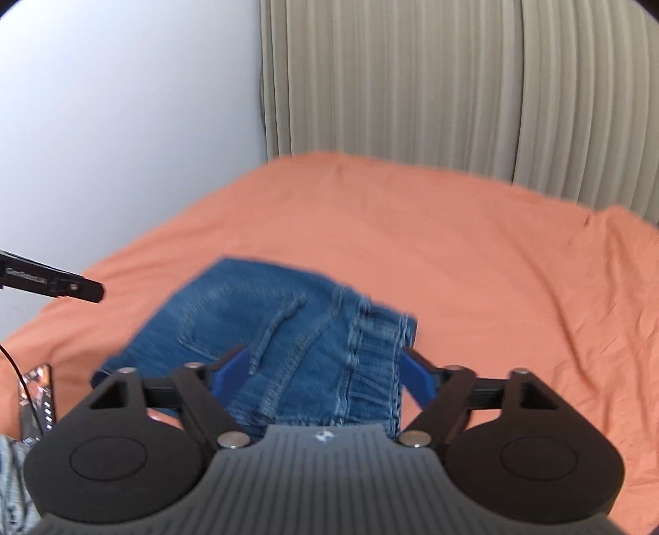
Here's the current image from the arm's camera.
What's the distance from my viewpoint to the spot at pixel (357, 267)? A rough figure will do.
53 cm
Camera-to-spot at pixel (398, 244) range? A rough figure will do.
59 cm
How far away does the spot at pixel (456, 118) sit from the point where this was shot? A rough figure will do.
126 cm
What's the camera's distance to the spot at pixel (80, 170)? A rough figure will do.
78 cm
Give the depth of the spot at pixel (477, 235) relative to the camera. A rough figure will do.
62 cm
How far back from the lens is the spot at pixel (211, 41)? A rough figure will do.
104 cm
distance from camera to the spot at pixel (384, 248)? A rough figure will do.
57 cm
